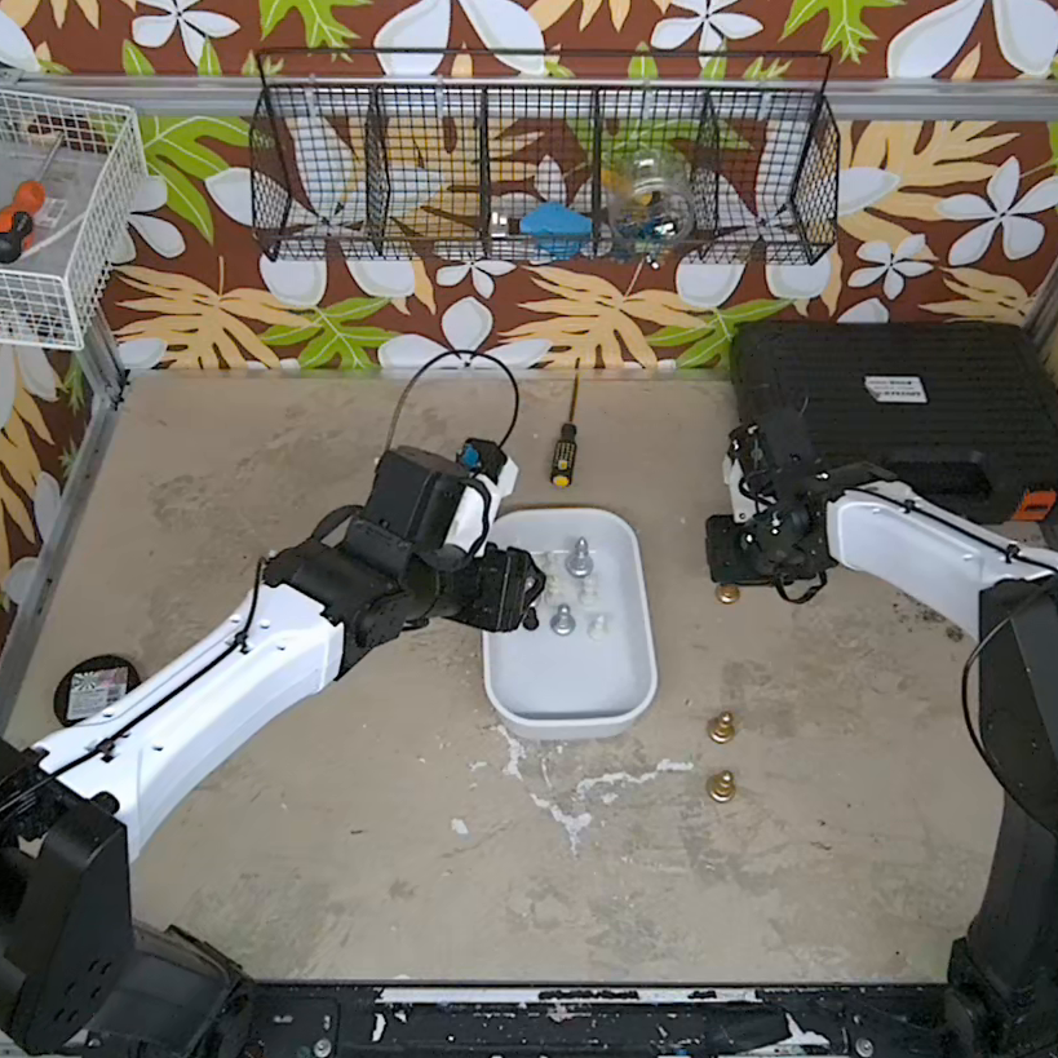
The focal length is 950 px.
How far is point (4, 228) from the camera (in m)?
0.808
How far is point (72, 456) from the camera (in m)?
1.199
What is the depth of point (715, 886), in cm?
84.3
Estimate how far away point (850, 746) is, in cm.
92.5
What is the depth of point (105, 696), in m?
0.928
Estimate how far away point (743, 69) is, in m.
0.946
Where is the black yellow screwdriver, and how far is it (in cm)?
(563, 473), 111.2 cm
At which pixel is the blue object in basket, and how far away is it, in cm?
(557, 229), 97.5 cm
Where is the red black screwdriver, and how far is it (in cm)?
(10, 226), 80.7 cm
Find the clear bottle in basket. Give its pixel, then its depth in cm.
(651, 182), 93.2 cm
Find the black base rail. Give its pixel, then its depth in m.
(889, 1043), 0.756 m
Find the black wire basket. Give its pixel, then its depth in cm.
(434, 156), 99.5 cm
